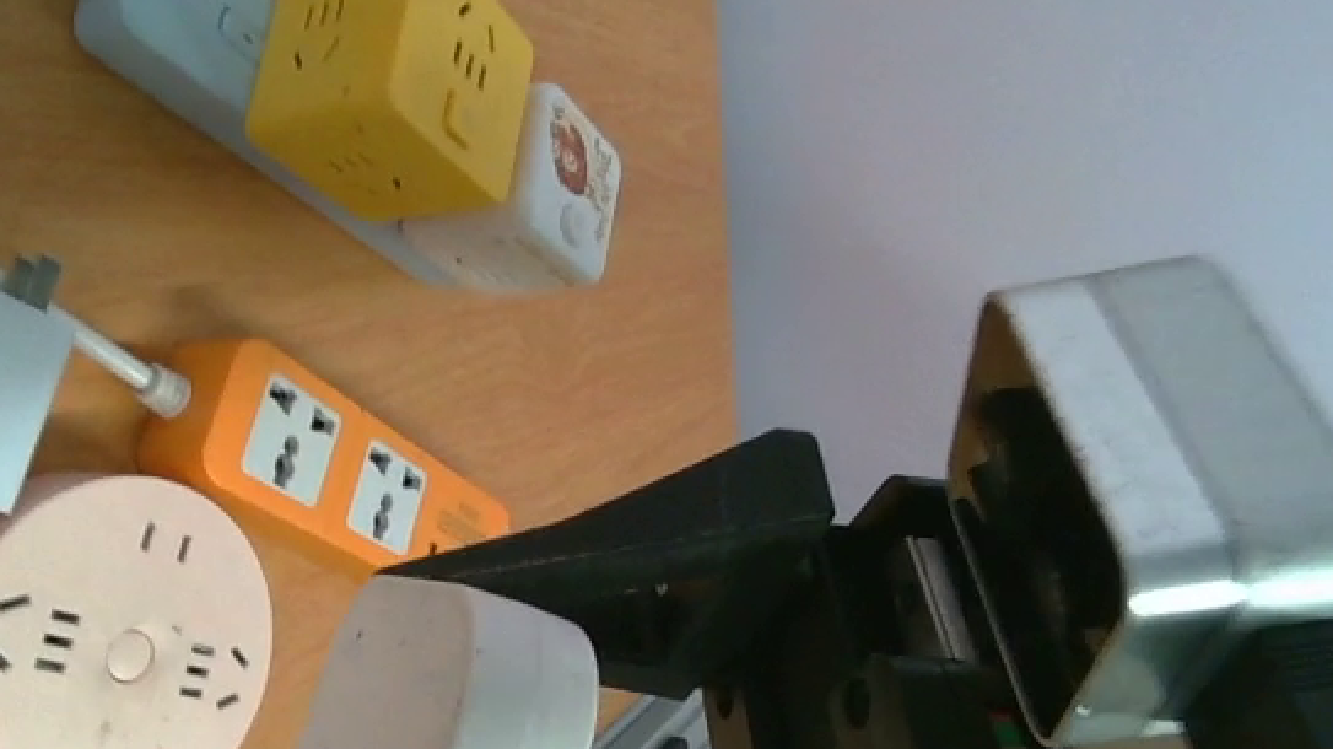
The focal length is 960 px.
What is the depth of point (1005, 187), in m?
0.635
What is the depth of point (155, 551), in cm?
26.8
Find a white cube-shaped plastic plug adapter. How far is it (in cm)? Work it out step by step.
Pixel: (546, 239)
Endpoints: (468, 285), (607, 140)
Apparent size = √((607 − 468)² + (285 − 140)²) = 201 px
True size ≈ 7.4 cm
Distance = focal length × true size / apparent size = 960 × 7.4 / 201 = 35.3 cm
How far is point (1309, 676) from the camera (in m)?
0.083
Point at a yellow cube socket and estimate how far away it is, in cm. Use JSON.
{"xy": [386, 99], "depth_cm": 26.0}
